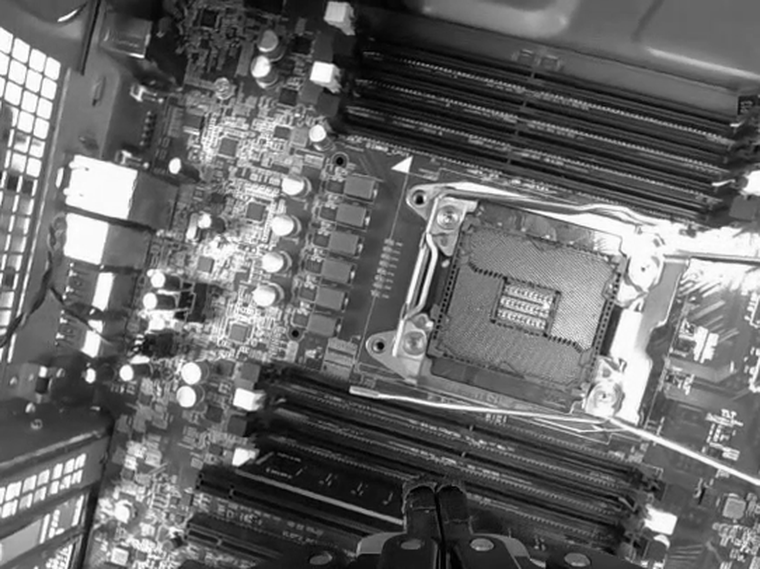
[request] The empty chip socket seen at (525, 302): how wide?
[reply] Approximately 6.0 cm
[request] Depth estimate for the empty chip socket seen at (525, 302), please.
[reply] Approximately 19.8 cm
